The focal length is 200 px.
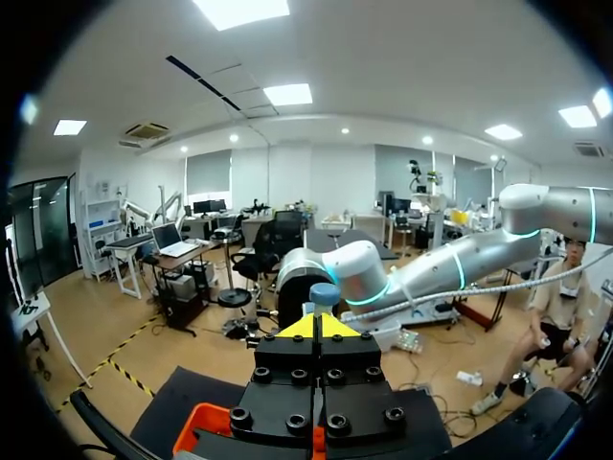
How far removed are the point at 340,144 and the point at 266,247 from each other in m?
3.50

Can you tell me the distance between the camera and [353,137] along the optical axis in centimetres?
412.4

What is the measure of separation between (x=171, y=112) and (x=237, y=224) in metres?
2.17

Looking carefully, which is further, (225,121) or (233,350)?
(225,121)

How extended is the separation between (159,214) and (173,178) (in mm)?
3363

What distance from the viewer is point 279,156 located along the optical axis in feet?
15.35

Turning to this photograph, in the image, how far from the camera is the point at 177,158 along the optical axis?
15.240 feet

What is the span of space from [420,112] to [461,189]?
3.21m

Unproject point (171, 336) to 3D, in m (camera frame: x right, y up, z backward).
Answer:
(-1.359, -0.919, -1.399)

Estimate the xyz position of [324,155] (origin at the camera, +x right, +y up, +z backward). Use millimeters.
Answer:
(199, 2037, -4660)

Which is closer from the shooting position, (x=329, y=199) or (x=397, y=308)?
(x=397, y=308)

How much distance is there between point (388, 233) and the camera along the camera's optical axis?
4792 mm

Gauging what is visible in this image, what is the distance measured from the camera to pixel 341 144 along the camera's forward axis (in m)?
4.59

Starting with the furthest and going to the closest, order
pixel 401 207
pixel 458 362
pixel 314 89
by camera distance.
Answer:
pixel 401 207
pixel 314 89
pixel 458 362

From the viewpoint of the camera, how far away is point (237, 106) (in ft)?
8.05

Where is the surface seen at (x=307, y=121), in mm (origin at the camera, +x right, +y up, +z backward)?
(-141, 2053, -3109)

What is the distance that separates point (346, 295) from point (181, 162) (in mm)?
6555

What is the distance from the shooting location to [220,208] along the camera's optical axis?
497.7 cm

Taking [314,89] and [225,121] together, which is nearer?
[314,89]

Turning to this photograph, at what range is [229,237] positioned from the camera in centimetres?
208.7

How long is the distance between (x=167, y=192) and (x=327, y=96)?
4.77 m

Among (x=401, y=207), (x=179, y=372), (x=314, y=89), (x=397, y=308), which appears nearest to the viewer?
(x=397, y=308)

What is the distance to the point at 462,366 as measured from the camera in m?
1.06
